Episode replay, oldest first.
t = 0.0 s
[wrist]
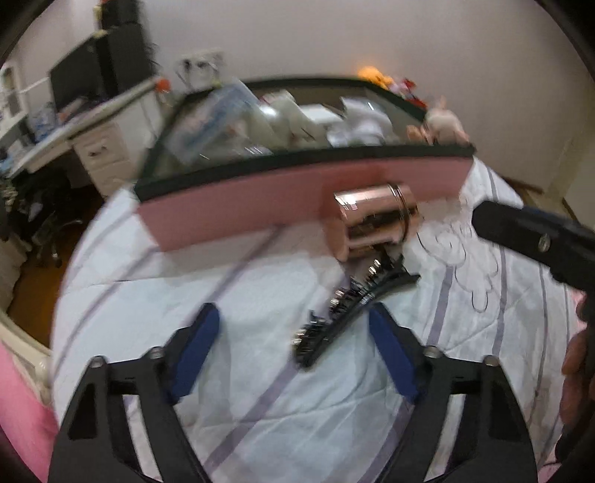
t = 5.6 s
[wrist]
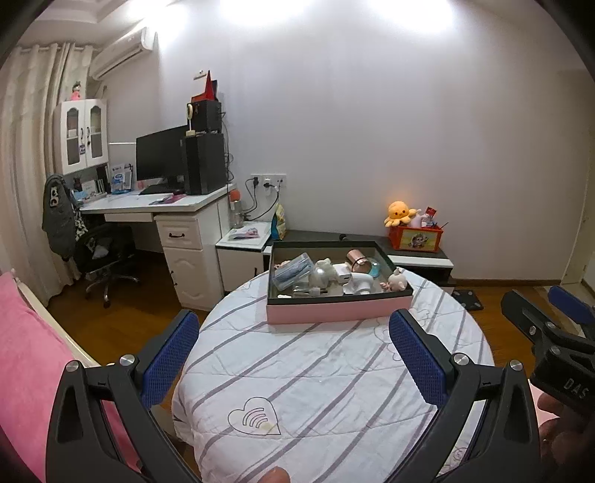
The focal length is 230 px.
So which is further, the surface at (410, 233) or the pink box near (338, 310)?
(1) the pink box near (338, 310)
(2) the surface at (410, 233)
2
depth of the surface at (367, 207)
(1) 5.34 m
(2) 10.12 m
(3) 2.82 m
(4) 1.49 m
4
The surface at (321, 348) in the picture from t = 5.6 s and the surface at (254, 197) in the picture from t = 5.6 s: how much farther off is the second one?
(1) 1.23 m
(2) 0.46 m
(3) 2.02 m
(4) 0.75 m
1
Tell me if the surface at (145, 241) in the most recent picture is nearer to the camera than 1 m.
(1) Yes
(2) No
2
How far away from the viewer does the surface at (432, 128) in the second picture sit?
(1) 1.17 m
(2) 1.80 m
1
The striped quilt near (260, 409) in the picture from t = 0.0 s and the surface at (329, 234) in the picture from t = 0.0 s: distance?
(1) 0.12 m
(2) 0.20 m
1
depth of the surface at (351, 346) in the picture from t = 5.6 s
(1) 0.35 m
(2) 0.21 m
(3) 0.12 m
1
